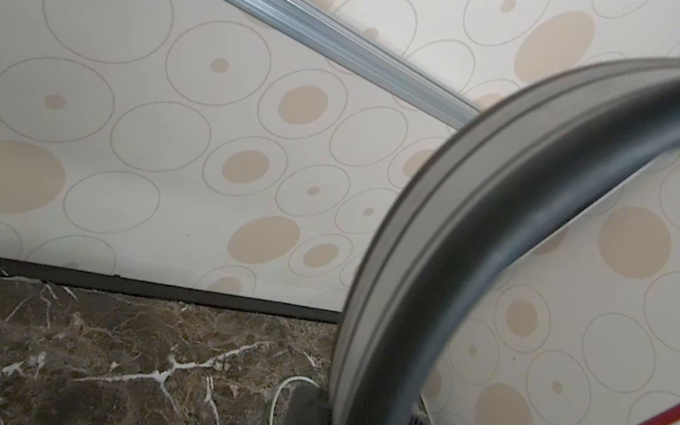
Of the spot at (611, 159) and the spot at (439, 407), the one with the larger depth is the spot at (439, 407).
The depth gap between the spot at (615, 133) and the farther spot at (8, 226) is 540 mm.
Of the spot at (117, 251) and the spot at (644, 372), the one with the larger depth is the spot at (644, 372).
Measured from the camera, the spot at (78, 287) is 651 mm away.
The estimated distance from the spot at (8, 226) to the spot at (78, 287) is 103 mm.
